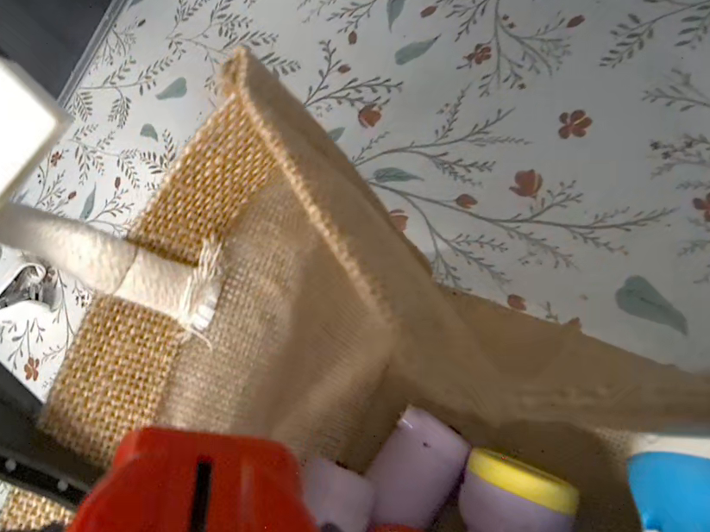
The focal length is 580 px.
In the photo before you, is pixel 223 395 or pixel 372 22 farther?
pixel 372 22

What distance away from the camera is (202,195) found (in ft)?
0.467

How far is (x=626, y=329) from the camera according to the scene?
336 mm

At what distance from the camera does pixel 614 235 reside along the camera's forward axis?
34.9cm

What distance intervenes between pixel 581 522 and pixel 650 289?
11.2 cm

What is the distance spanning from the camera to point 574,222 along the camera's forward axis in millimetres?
357

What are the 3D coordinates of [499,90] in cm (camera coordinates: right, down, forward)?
(8.2, -10.2, 38.8)

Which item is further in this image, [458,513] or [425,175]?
[425,175]

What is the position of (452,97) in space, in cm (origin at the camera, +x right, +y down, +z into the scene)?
(5.7, -10.1, 39.5)

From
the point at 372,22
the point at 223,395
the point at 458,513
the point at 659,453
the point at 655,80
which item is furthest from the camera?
the point at 372,22

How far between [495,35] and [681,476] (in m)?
0.254

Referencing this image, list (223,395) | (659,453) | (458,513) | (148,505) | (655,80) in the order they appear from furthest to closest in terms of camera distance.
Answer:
(655,80) > (458,513) > (659,453) > (223,395) > (148,505)

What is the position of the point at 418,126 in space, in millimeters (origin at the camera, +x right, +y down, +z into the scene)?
(37, -86, 396)

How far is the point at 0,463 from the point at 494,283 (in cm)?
28.4

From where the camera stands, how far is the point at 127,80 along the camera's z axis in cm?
48.6

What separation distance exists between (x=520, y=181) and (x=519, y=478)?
6.29 inches

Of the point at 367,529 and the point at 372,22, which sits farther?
the point at 372,22

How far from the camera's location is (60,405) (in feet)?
0.445

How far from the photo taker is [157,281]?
13.8cm

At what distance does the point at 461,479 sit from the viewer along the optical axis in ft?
1.018

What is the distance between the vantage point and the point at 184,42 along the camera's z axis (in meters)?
0.478

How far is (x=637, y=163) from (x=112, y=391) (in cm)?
30.8

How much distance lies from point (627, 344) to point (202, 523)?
29.8cm
